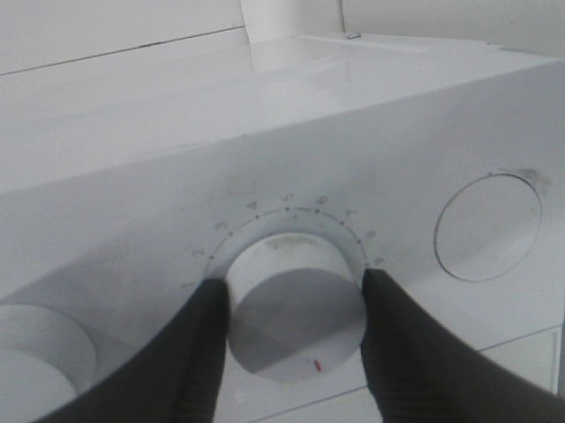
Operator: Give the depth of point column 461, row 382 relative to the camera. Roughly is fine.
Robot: 3 in.
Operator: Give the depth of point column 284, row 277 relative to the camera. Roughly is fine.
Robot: 4 in.
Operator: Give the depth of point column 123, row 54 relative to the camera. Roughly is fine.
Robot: 28 in.
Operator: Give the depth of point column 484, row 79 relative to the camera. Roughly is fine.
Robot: 5 in.
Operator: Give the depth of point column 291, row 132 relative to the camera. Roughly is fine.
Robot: 5 in.
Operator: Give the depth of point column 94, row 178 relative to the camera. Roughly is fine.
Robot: 4 in.
